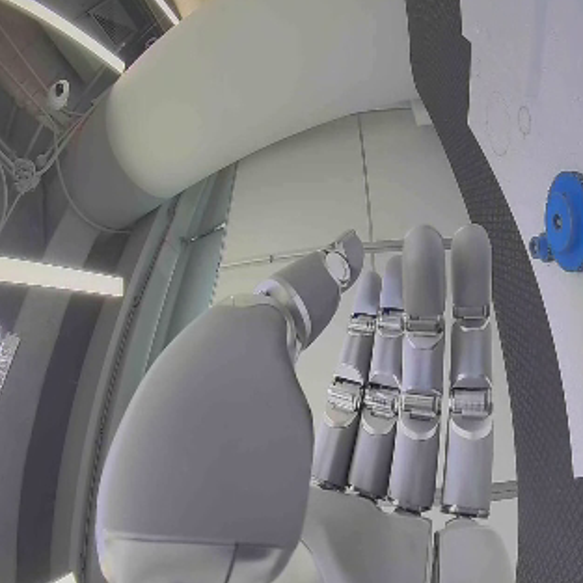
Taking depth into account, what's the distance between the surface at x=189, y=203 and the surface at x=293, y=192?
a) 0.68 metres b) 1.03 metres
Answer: b
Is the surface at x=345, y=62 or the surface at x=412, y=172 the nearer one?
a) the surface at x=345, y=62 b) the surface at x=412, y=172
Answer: a
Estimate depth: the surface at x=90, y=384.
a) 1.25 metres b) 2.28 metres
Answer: a
